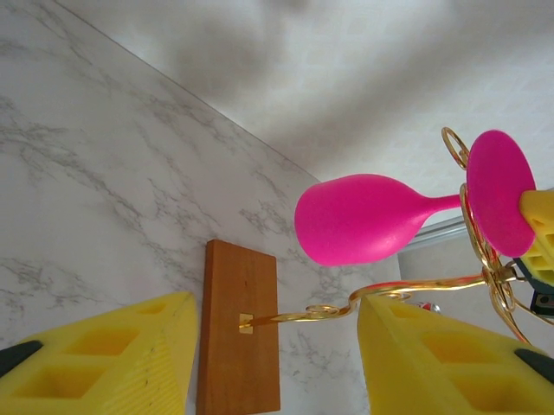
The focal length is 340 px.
### Who is nearer to the camera, the spot at pixel (154, 292) or the spot at pixel (432, 116)?
It's the spot at pixel (154, 292).

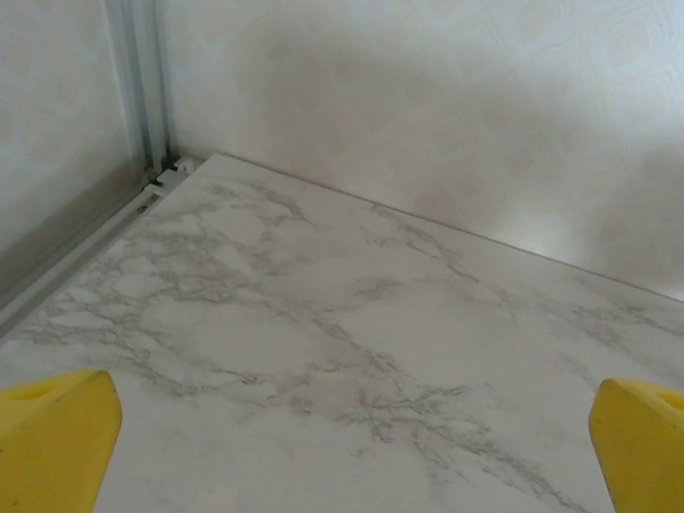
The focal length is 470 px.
### Who is nearer to the camera, the spot at pixel (269, 111) or the spot at pixel (183, 351)?
It's the spot at pixel (183, 351).

